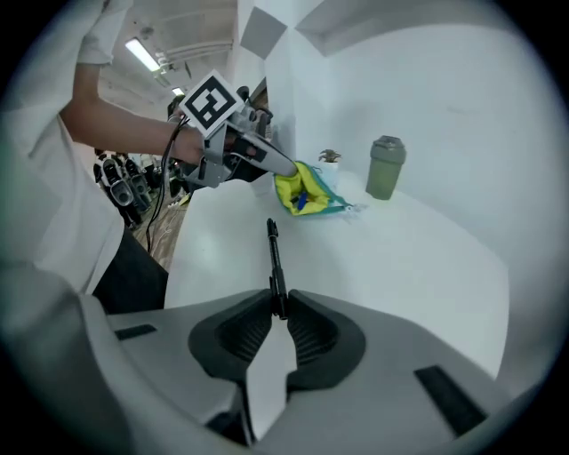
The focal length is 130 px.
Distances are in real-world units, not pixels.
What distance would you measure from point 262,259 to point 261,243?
0.03 m

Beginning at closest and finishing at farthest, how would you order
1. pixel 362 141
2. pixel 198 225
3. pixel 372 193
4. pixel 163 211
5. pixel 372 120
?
pixel 198 225 → pixel 372 193 → pixel 372 120 → pixel 362 141 → pixel 163 211

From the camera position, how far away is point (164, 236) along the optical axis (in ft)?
4.83

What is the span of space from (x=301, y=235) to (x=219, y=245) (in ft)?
0.47

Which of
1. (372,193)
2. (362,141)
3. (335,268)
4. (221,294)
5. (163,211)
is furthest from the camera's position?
(163,211)

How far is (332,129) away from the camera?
1.953 feet

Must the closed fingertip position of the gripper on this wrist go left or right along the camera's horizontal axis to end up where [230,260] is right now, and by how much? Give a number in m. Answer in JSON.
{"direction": "left", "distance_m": 0.076}

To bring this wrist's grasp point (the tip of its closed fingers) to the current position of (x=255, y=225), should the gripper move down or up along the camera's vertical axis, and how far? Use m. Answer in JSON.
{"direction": "up", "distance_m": 0.051}

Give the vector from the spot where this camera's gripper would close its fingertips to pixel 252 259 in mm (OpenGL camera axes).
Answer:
(-42, 0, -85)

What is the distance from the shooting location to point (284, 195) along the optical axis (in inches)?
9.01

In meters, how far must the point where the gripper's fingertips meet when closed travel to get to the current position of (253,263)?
0.09

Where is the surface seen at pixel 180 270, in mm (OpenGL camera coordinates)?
(-168, -74, -175)

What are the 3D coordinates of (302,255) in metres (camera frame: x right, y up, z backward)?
(0.025, -0.046, -0.193)

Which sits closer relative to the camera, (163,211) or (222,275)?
(222,275)

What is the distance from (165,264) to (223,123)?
1.65 m

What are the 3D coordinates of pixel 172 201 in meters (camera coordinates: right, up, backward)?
(-2.445, 0.501, -2.394)

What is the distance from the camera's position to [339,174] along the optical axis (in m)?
0.47

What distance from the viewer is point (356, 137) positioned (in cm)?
48.9

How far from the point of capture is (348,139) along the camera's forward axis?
1.769 feet

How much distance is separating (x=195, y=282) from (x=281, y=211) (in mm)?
208

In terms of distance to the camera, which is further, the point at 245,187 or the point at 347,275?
the point at 245,187

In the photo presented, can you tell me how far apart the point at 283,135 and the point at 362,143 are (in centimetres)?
45.9

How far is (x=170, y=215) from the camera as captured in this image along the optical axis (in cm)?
193.4

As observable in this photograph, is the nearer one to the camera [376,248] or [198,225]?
[376,248]

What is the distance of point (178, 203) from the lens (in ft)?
7.46

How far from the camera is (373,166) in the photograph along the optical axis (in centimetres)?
28.4

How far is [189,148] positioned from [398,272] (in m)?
0.36
